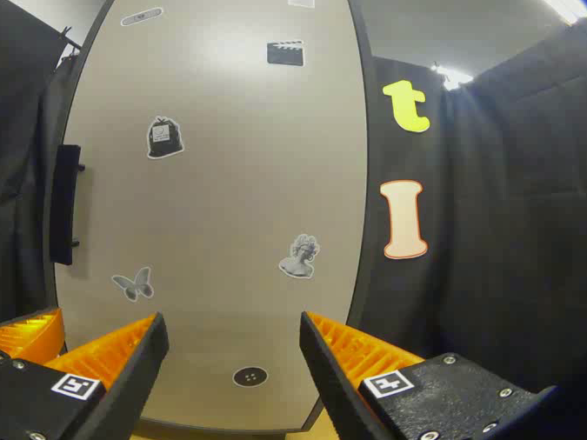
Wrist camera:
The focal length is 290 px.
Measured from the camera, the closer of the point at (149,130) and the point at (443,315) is the point at (149,130).
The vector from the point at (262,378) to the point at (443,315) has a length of 75.9cm.
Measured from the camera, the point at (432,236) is 91.3cm away.
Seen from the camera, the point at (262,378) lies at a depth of 31.4cm.
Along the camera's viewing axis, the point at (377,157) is 30.2cm out.
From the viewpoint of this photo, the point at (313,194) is 29.7cm away.
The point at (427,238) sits 91.5cm from the camera.
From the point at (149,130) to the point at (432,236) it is 94.8cm.
